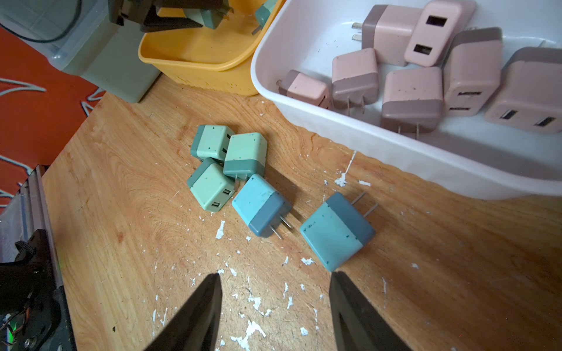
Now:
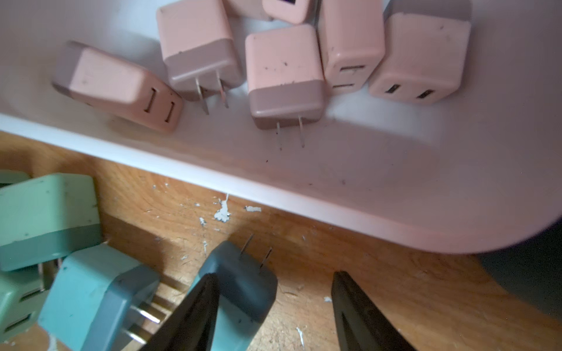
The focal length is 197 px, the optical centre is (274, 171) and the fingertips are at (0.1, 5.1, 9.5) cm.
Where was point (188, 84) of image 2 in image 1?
[343, 97]
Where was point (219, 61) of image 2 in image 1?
[367, 84]
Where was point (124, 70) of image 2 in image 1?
[317, 83]
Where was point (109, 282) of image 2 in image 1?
[273, 191]
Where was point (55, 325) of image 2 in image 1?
[240, 205]
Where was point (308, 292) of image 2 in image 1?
[398, 254]
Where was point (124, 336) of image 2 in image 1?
[270, 229]
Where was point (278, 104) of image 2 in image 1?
[403, 112]
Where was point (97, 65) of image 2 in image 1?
[304, 80]
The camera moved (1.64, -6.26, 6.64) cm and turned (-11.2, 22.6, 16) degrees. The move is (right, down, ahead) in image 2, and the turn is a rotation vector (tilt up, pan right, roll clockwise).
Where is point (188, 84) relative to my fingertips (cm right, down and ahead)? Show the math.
Match in image 1: (343, 97)
Lens distortion: small
Corrected for the turn = (343, 97) rotated by (11.2, -22.6, -16) degrees = (236, 46)
Shift in x = 236 - 188 = 48 px
Pixels from centre = 236 - 274 = -38 px
Depth = (focal length * move right - pixels from centre * move ahead) / shift = (197 * 1.64 - (-38) * 6.64) / 48 = (323.08 - (-252.32)) / 48 = 575.4 / 48 = 12.0 cm
Right of the camera ~ -5.2 cm
Down from the camera ~ -4.9 cm
From the fingertips = (right, down, depth) - fingertips = (-5.2, -4.9, 12.0) - (0.1, 5.1, 9.5) = (-5.3, -10.0, 2.5) cm
Between the fingers? no
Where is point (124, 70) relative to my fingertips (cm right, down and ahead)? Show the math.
Match in image 1: (317, 83)
Lens distortion: small
Corrected for the turn = (317, 83) rotated by (11.2, -22.6, -16) degrees = (204, 31)
Shift in x = 204 - 124 = 80 px
Pixels from centre = 204 - 274 = -70 px
Depth = (focal length * move right - pixels from centre * move ahead) / shift = (197 * 1.64 - (-70) * 6.64) / 80 = (323.08 - (-464.8)) / 80 = 787.88 / 80 = 9.8 cm
Right of the camera ~ -7.5 cm
Down from the camera ~ -4.7 cm
From the fingertips = (right, down, depth) - fingertips = (-7.5, -4.7, 9.8) - (0.1, 5.1, 9.5) = (-7.6, -9.8, 0.3) cm
Between the fingers? no
